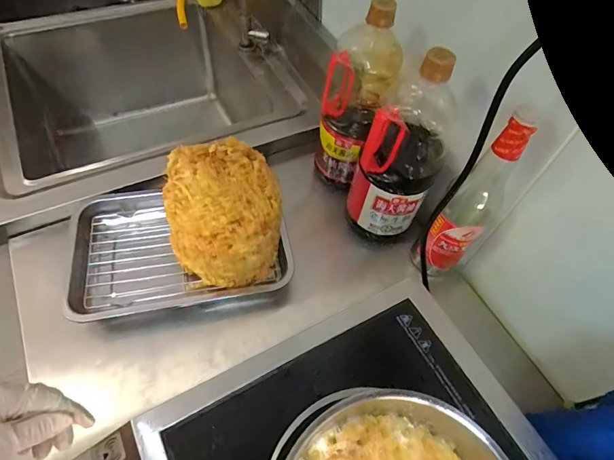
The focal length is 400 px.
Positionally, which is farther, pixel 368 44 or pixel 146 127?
pixel 146 127

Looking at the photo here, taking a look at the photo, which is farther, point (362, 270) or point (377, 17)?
point (362, 270)

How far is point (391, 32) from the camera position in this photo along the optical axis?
52.1 cm

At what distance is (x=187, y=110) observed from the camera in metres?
1.206

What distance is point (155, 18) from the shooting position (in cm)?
104.0

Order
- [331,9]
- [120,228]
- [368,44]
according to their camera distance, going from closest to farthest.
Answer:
[368,44] → [120,228] → [331,9]

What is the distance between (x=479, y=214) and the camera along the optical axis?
0.506 meters

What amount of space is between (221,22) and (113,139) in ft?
1.560

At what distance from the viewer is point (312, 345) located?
43.1 cm

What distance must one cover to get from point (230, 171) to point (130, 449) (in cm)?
31.9

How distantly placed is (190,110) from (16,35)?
43.9 centimetres

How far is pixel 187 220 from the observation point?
45.9 centimetres

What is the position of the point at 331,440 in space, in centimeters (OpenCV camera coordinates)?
(2.0, 17.6, 33.0)

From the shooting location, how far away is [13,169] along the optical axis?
87.9 cm

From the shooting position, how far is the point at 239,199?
0.482 m

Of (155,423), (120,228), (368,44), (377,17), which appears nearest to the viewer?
(155,423)

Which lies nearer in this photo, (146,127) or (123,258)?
(123,258)

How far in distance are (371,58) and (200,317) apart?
0.452 meters

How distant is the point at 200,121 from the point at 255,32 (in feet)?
1.441

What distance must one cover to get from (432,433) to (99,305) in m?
0.446

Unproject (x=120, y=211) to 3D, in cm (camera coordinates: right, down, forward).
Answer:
(-29.5, -3.0, 62.5)

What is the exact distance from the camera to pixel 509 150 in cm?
42.0

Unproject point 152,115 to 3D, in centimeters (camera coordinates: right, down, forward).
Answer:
(-46.1, -34.2, 118.0)
